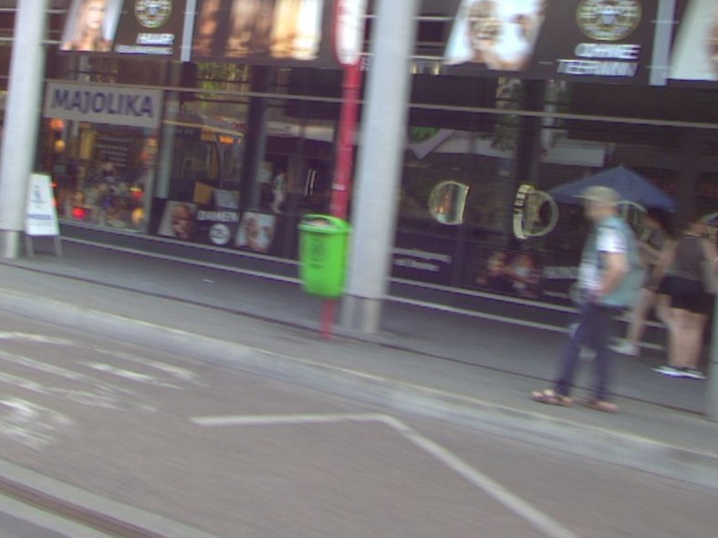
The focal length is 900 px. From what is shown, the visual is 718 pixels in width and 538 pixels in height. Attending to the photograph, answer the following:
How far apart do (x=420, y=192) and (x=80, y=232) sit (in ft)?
23.8

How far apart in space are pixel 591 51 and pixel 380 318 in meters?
3.18

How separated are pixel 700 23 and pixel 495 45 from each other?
1781 mm

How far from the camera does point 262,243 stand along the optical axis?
13.4 m

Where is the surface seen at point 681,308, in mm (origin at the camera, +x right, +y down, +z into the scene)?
(3129, 351, 9317)

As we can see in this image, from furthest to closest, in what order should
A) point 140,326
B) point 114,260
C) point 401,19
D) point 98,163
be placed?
point 98,163 → point 114,260 → point 401,19 → point 140,326

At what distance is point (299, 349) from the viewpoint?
302 inches

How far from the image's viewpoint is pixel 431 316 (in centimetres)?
1147

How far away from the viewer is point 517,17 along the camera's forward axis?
867cm

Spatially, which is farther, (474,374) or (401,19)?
(401,19)

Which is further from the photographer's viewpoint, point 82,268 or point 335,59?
point 82,268

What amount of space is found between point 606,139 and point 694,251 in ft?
27.9

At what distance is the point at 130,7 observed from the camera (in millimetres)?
10459

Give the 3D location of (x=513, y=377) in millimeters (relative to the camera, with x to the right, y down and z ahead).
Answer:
(1309, 891, 8138)

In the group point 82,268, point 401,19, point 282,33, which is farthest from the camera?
point 82,268

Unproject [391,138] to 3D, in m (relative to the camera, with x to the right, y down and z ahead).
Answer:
(0.32, -1.28, 9.17)

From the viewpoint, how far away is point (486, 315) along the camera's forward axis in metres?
12.1

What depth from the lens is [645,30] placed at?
8.23 m

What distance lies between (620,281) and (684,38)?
2.56m

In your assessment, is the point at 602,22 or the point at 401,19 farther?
the point at 401,19

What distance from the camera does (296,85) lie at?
1668 cm

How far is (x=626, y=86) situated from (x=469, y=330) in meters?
3.44

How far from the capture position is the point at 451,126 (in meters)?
18.5
